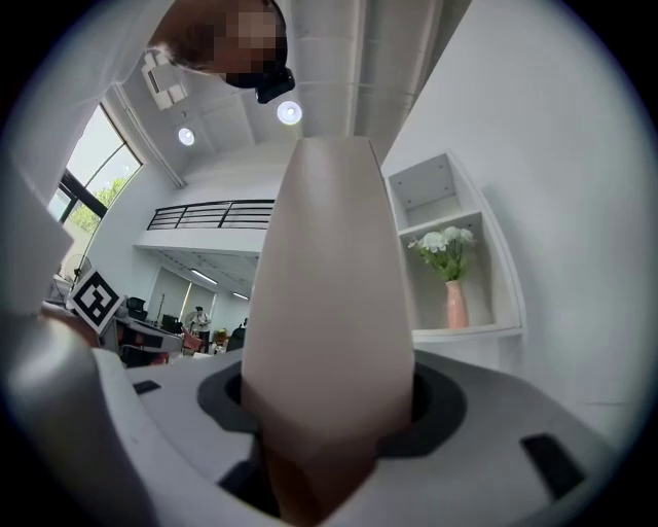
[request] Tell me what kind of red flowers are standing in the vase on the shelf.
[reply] The flowers in the vase are white, not red, and I can't say for sure what kind they are.
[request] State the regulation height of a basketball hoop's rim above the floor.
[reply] A regulation basketball rim is 10 feet, or about 3.05 metres, above the floor.
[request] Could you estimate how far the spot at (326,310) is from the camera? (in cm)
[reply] Close to 8 centimetres.
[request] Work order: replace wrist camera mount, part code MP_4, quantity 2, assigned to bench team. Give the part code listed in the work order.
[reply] The part code listed is MP_4.
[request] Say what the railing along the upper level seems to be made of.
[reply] Black painted metal
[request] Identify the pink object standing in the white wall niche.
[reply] It is a vase holding flowers and green leaves.
